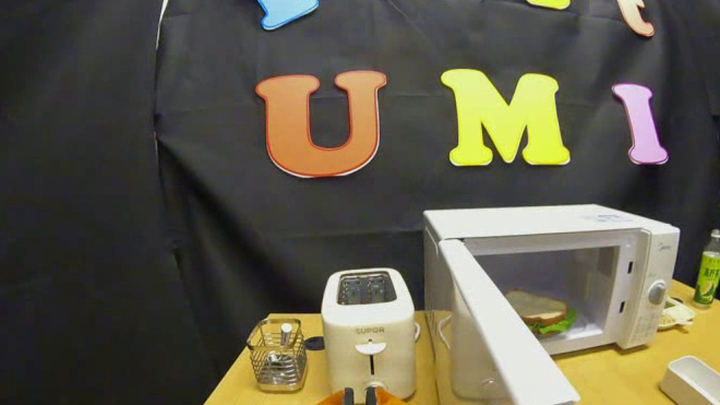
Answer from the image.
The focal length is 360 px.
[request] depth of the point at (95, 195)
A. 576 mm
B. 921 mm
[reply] A.
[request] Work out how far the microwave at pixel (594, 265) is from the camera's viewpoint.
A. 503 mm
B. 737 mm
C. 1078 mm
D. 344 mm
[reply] A.
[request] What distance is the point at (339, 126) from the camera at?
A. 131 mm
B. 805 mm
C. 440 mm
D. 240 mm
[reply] B.
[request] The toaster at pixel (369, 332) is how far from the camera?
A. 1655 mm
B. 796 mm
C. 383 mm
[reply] C.
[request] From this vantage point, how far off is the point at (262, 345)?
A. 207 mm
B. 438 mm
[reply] B.
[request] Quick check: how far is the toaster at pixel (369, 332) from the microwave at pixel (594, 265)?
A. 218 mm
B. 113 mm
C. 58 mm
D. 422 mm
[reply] D.
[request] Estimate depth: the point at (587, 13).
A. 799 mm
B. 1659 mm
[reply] A.
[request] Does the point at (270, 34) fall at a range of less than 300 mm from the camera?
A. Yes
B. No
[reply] B.
